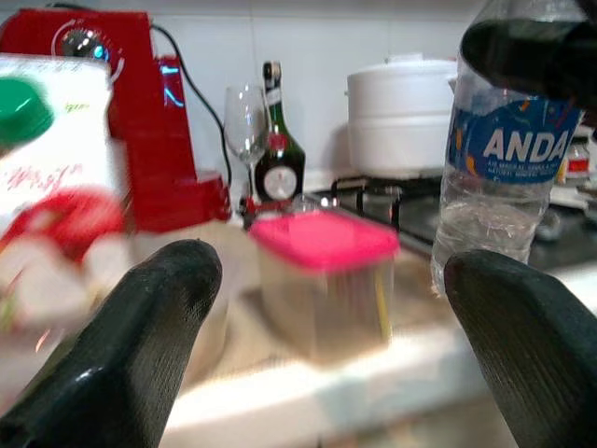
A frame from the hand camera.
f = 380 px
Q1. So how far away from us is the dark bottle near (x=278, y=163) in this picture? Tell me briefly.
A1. Estimated at 638 millimeters.

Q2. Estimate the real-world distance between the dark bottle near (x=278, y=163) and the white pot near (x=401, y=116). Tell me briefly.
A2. Best guess: 209 millimeters.

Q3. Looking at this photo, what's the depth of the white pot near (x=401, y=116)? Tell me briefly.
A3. Somewhere near 564 millimeters.

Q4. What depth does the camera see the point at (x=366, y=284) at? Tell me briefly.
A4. The depth is 207 millimeters.

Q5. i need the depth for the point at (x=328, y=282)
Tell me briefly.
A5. It's 195 millimeters away.

